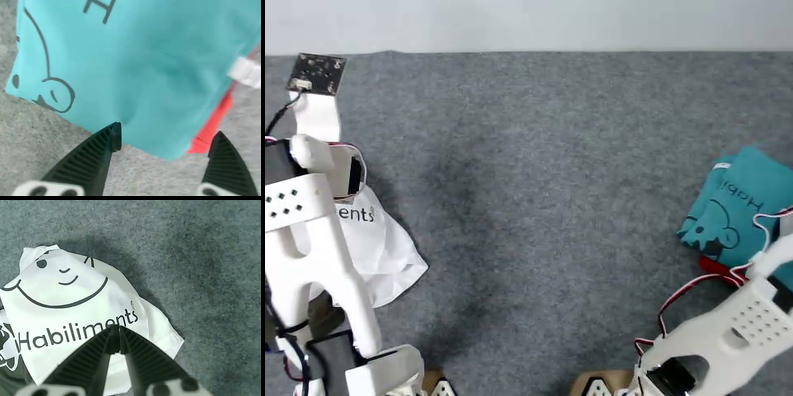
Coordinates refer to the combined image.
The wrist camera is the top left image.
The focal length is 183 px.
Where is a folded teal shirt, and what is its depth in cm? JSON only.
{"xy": [142, 61], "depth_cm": 14.2}
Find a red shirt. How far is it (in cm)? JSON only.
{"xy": [212, 122], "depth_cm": 14.9}
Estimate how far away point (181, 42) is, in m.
0.134
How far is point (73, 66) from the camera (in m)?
0.150
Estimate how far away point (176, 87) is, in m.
0.144
